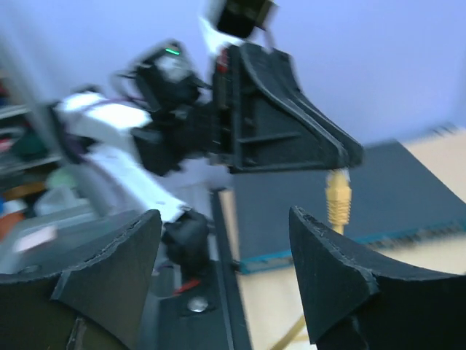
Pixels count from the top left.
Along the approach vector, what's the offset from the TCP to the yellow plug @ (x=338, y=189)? 23 mm.
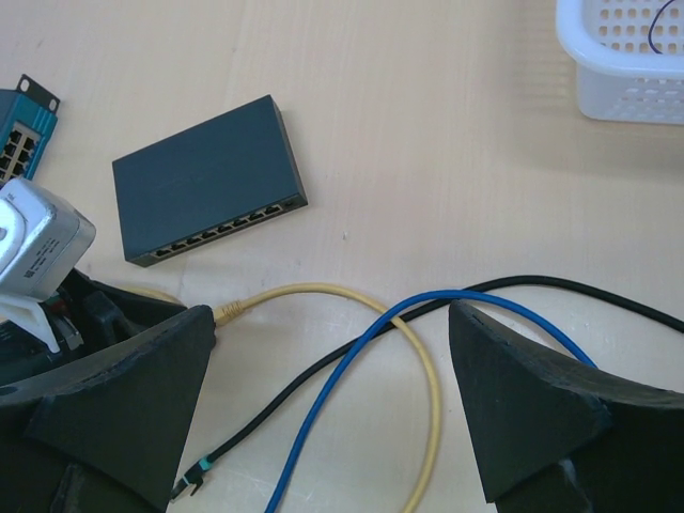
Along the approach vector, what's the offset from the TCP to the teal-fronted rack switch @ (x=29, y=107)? 299 mm.
